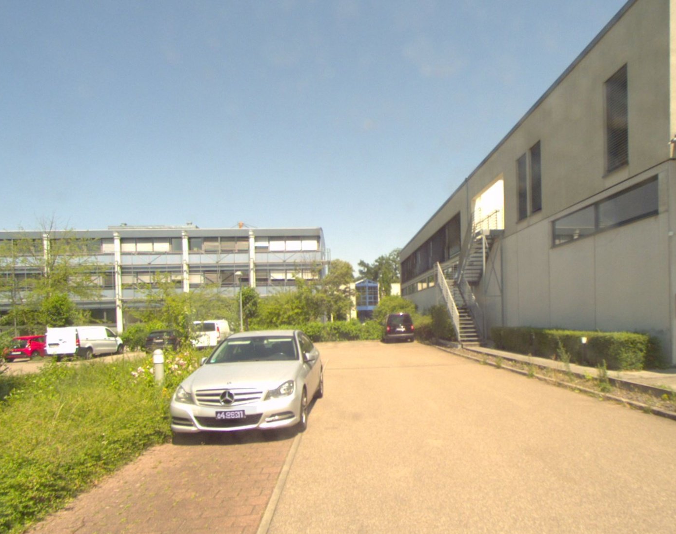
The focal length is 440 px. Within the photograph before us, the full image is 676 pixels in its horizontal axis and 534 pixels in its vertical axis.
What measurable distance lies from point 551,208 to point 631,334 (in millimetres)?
5947

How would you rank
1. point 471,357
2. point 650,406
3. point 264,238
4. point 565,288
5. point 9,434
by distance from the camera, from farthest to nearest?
point 264,238 > point 471,357 > point 565,288 > point 650,406 > point 9,434

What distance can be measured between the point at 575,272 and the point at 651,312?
371cm

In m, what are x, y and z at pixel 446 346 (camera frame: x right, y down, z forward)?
(5.47, 3.95, 21.42)

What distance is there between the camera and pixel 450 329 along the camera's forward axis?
68.3ft

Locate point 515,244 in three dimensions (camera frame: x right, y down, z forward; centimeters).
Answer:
(762, -95, 1856)

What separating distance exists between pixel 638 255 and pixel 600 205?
2.36 meters

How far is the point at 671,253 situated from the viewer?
941cm

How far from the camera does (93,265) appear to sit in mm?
42427

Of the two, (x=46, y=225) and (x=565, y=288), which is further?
(x=46, y=225)

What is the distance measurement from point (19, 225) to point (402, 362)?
32806mm

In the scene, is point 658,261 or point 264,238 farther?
point 264,238

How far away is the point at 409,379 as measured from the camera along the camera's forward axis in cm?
1192

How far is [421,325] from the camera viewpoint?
2672 centimetres

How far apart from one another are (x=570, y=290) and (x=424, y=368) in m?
5.41

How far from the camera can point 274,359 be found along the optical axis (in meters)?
8.98

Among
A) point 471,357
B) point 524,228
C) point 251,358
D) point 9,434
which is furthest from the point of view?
point 524,228

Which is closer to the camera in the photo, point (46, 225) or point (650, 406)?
point (650, 406)

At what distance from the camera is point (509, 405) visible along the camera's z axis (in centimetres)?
777

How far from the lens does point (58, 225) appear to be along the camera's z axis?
36.7 metres

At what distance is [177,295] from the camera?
34.3 m

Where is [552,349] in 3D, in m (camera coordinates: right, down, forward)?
(6.35, 2.44, 12.33)

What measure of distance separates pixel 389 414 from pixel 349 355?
13368mm
